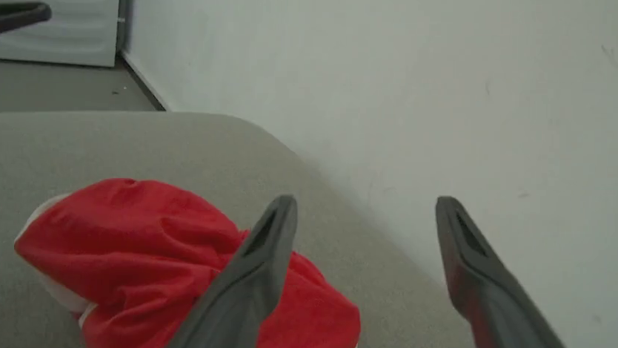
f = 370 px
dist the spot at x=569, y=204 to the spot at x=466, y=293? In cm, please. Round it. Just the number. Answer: 43
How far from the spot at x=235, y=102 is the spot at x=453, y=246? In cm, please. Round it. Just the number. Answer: 93
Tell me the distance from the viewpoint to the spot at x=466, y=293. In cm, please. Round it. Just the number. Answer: 7
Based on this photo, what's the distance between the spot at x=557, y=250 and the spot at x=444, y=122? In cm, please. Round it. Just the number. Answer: 23
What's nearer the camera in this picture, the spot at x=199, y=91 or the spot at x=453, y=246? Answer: spot at x=453, y=246
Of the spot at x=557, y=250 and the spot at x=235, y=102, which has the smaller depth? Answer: spot at x=557, y=250
